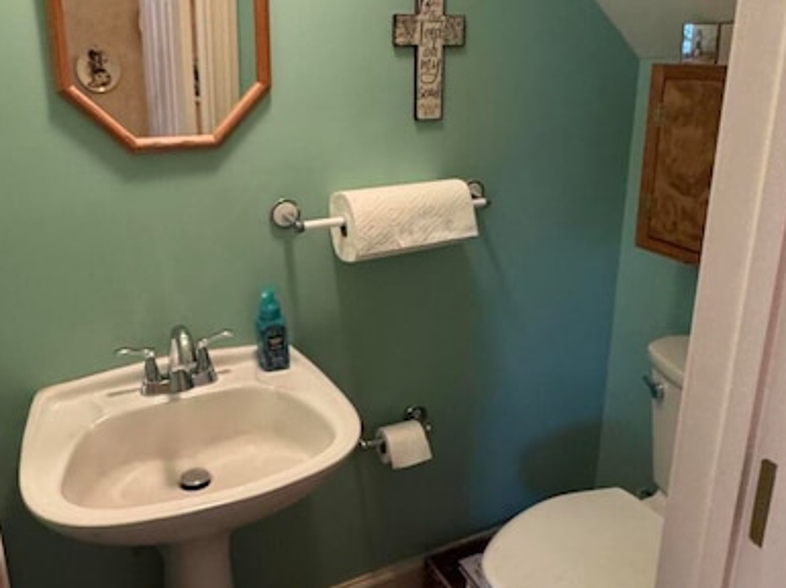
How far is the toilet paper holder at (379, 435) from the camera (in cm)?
178.2
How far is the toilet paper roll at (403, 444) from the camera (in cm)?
168.7
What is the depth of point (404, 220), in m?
1.528
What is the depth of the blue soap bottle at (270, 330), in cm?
148.8
